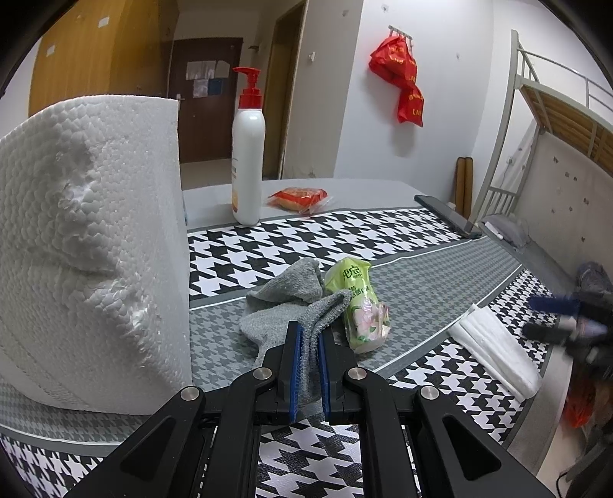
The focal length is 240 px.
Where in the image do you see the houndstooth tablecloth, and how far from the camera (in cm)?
(414, 284), 24.4 cm

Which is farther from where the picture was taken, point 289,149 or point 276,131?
point 276,131

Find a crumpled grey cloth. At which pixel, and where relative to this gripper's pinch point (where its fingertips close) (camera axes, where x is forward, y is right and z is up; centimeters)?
[295,303], offset (3.8, -0.9, 0.9)

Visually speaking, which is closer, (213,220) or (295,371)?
(295,371)

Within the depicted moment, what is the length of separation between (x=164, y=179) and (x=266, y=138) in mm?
2735

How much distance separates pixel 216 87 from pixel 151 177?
148.03 inches

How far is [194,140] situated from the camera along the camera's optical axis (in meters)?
2.90

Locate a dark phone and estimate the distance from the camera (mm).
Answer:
(446, 217), 406 mm

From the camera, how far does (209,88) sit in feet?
8.13

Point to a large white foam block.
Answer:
(88,249)

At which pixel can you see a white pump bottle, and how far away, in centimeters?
(248, 153), 23.6 centimeters

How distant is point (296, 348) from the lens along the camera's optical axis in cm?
9.5

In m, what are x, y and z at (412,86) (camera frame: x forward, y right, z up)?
(1.021, 0.636, 1.098)

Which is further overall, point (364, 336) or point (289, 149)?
point (289, 149)

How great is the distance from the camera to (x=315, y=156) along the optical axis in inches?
58.63

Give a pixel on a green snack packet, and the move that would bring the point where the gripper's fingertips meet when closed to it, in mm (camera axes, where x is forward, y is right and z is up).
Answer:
[358, 303], offset (33, 36, 9)

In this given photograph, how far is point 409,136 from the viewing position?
1.36 metres

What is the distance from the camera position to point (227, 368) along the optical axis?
14.6 cm

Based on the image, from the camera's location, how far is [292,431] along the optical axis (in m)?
0.12

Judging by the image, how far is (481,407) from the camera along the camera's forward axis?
129mm

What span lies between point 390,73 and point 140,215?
1.49m

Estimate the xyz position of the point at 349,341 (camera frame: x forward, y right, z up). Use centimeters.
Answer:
(15.7, 2.9, -5.2)

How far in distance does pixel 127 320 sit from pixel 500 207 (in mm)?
2039
